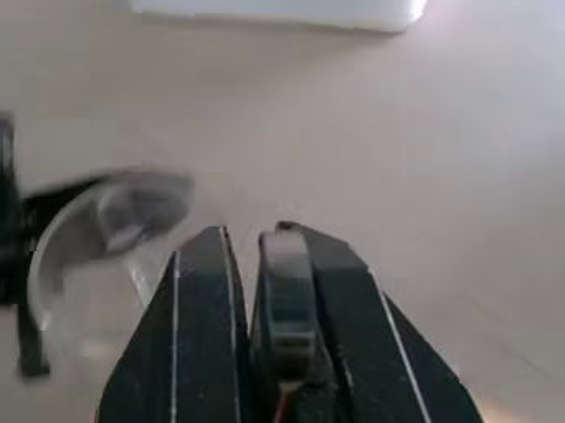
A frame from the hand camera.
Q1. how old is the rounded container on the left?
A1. Can't tell its age from the photo.

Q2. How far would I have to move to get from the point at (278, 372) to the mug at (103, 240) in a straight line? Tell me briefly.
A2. Roughly 19.0 cm in a straight line.

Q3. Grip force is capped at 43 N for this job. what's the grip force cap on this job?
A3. The grip force cap is 43 N.

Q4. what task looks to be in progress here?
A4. moving a small gripped object, maybe to or from the cup-like container

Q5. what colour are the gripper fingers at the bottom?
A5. They're mostly black, with thin pale lines along them.

